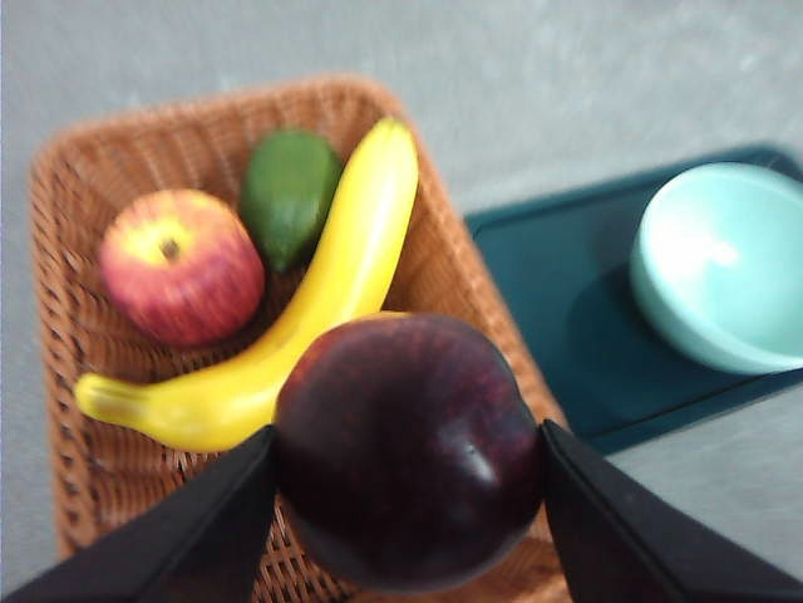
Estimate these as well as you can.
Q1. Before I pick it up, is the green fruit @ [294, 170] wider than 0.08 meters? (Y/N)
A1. N

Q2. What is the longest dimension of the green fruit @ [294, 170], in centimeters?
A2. 7.3 centimeters

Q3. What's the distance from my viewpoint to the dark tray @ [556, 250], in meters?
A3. 0.361 meters

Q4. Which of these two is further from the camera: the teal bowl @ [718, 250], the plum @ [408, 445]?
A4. the teal bowl

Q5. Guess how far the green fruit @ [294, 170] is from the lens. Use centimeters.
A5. 29.2 centimeters

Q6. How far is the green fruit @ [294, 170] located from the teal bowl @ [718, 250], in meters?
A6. 0.264 meters

